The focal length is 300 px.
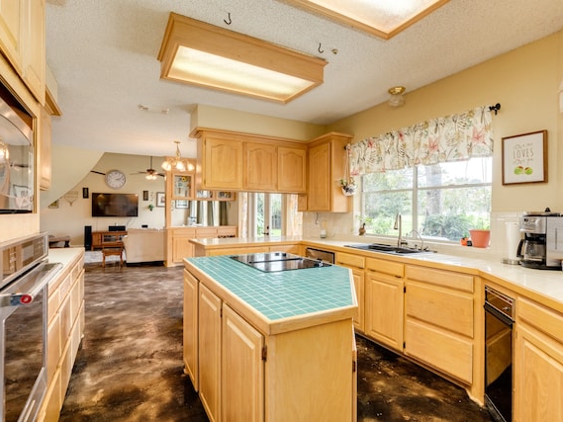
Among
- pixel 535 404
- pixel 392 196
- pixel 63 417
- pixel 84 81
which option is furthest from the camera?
pixel 392 196

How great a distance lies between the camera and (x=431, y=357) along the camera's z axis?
2285 millimetres

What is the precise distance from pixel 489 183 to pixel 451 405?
1767 mm

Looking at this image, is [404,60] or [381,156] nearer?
[404,60]

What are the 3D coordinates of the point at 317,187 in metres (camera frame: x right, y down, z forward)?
(0.48, -0.32, 4.09)

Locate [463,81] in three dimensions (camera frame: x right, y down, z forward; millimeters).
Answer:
(1612, -1148, 2678)

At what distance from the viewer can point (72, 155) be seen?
589cm

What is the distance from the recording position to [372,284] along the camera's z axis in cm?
278

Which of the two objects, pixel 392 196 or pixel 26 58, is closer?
pixel 26 58

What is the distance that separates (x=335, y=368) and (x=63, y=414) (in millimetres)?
1799

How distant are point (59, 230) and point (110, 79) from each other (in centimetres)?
729

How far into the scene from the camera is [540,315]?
1.41 m

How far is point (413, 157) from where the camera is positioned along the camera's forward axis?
302 centimetres

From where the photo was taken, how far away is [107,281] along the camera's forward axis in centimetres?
516

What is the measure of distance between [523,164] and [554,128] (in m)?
0.29

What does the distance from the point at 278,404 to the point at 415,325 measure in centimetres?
176

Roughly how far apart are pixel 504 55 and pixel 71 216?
9870 millimetres

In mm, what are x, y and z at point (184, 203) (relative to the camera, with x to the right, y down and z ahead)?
(-3020, -247, 9334)

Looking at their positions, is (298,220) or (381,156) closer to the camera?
(381,156)

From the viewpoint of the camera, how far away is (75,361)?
2.46 meters

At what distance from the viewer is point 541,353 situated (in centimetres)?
140

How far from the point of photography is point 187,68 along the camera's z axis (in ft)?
7.76

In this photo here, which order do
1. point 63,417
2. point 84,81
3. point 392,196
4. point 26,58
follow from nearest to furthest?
1. point 26,58
2. point 63,417
3. point 84,81
4. point 392,196
